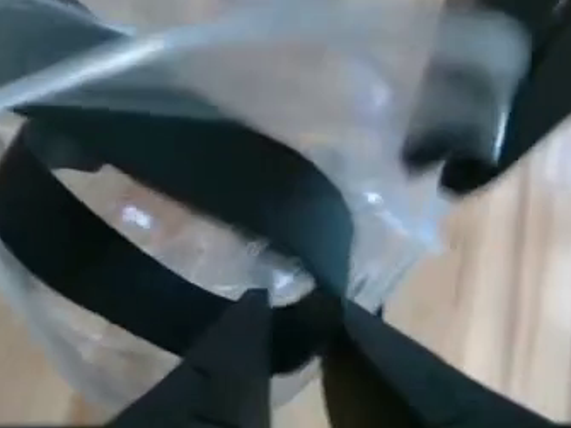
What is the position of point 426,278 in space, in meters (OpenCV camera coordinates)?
(0.072, 0.033, 0.287)

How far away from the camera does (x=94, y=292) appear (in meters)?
0.11

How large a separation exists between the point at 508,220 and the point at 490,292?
0.05 metres

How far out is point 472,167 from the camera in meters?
0.07

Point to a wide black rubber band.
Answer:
(161,171)

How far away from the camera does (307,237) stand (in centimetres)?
10.2

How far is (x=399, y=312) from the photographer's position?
0.27 meters

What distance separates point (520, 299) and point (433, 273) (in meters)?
0.07

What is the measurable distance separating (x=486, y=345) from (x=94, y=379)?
0.685 ft

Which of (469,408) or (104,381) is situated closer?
(469,408)

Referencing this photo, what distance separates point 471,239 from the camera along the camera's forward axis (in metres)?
0.32

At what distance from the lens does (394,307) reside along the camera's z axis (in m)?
0.27

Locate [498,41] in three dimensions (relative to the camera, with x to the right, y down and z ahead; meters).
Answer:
(0.025, -0.020, 0.066)

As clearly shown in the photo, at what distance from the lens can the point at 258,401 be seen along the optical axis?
0.07 m

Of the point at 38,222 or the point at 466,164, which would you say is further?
the point at 38,222

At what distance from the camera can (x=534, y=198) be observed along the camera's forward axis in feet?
1.18

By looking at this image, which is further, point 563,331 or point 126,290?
point 563,331
